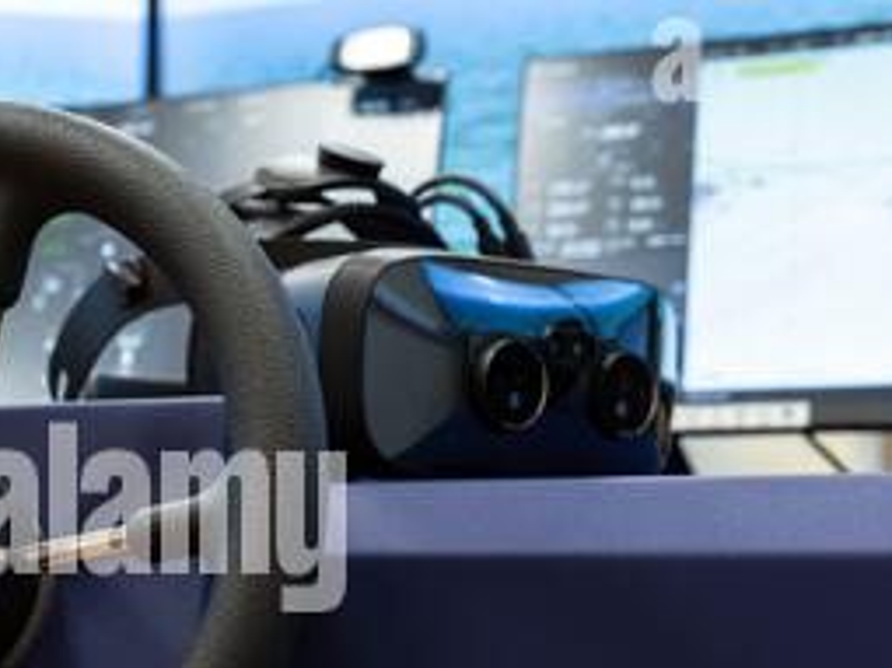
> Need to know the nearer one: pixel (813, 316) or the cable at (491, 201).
the cable at (491, 201)
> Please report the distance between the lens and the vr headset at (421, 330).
125.8 cm
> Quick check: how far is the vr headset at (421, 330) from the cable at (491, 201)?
35.1 cm
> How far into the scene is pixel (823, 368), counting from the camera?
181.9 cm
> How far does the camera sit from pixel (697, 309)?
187.2 cm
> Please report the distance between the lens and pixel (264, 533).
107.6 cm
